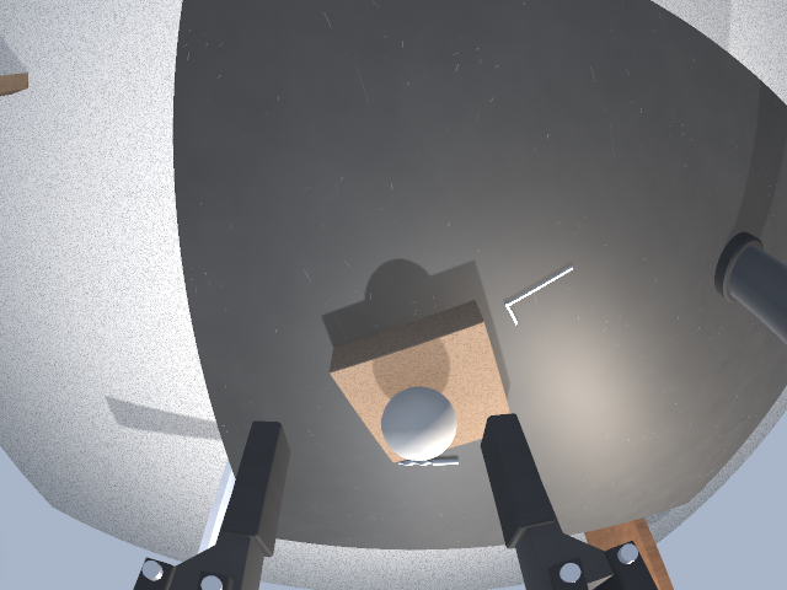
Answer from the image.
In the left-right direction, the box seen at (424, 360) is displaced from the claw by 0.037 meters right.
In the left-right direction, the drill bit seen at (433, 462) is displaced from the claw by 0.064 meters right.
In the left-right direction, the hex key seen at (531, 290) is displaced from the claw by 0.139 meters right.
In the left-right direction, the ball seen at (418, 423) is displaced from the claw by 0.028 meters right.
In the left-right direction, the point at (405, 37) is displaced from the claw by 0.020 meters right.
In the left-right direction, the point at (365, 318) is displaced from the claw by 0.014 meters left.
